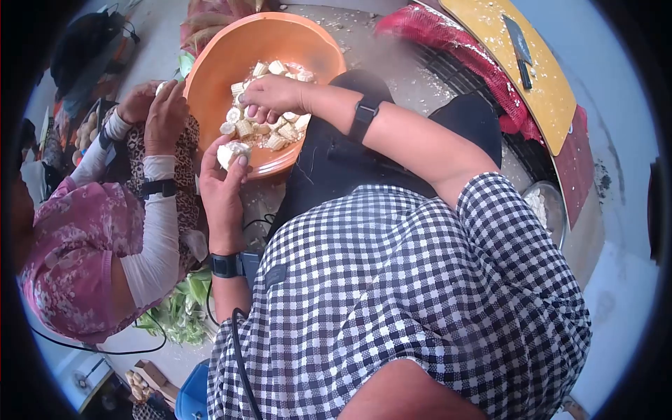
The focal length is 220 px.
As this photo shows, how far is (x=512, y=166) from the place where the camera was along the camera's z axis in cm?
67.3

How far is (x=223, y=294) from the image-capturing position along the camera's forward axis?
282 millimetres

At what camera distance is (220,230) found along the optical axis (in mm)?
261

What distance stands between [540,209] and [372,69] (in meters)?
0.888

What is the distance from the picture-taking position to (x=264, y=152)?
658mm

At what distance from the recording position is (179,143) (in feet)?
1.344

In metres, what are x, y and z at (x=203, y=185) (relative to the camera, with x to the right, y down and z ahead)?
(-0.185, -0.036, 0.257)

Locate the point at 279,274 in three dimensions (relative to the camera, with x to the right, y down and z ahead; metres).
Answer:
(-0.059, 0.066, 0.214)

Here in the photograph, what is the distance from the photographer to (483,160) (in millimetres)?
208

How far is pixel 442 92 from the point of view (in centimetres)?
62.7

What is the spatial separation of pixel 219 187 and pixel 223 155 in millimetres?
47

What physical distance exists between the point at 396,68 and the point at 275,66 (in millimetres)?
421

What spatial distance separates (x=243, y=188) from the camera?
684 mm

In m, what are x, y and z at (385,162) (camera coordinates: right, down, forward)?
(0.073, -0.072, 0.304)

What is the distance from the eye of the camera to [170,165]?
0.275 meters
